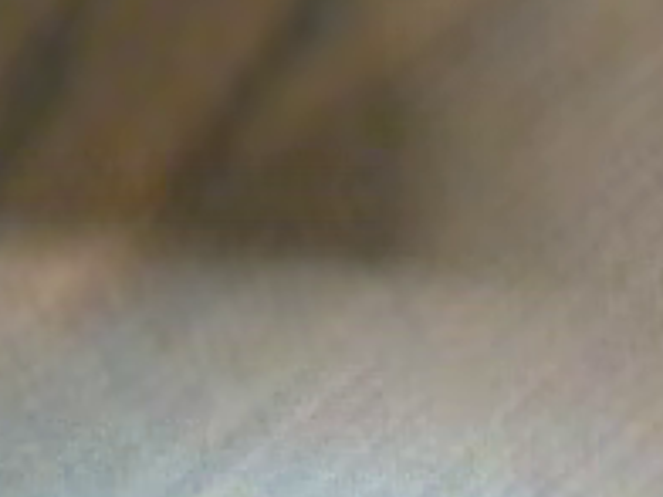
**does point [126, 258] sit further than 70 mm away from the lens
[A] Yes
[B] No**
[A] Yes

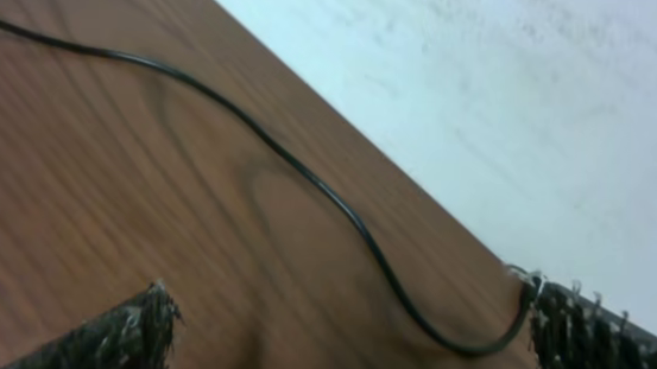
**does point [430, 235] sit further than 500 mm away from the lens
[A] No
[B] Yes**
[A] No

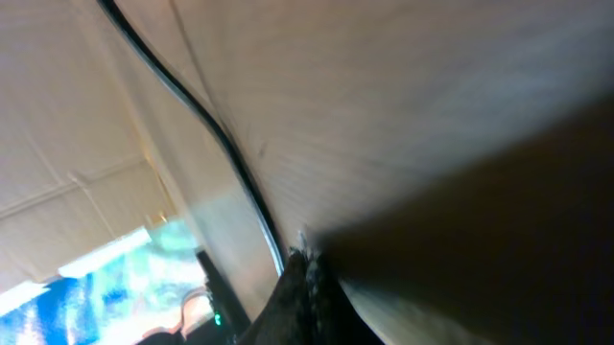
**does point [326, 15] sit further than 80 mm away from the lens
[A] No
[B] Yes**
[A] No

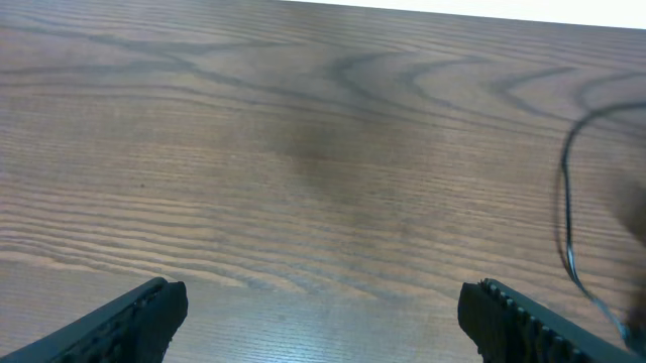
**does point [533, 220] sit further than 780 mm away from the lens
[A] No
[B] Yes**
[A] No

